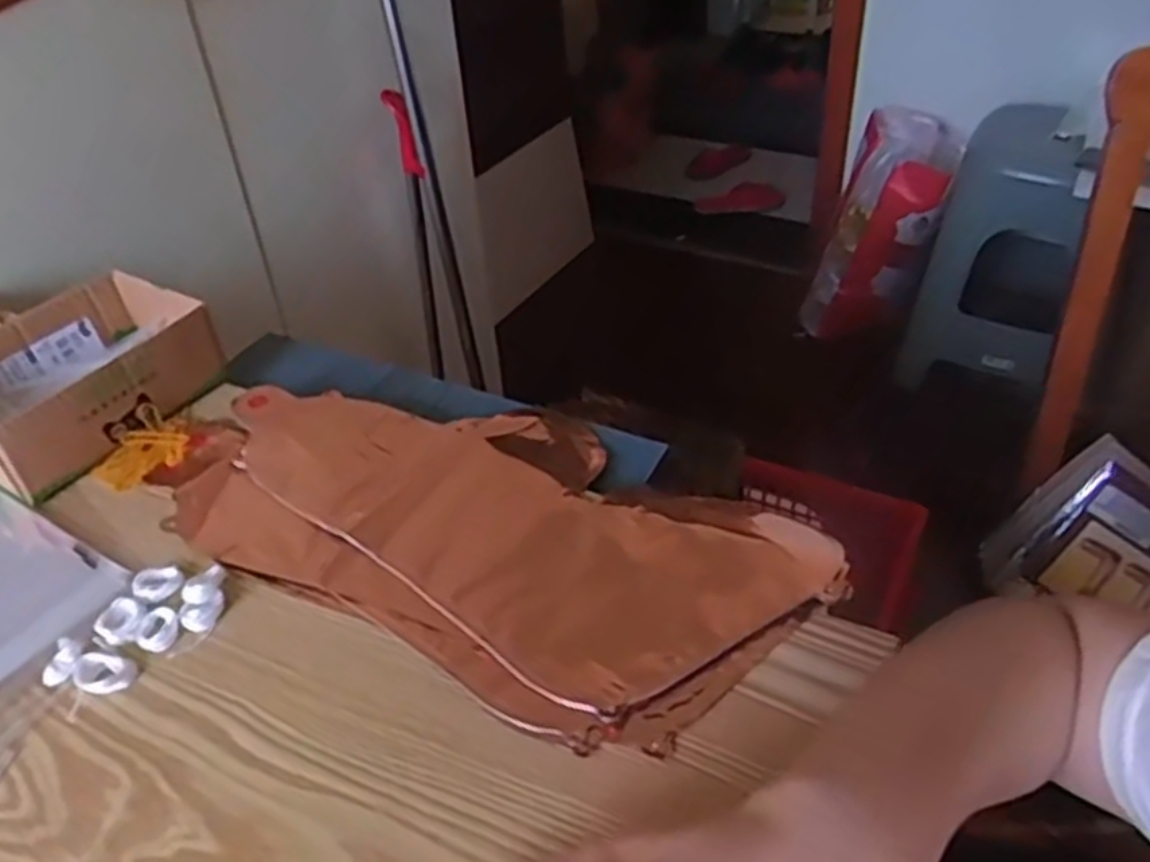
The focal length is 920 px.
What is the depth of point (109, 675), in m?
0.520
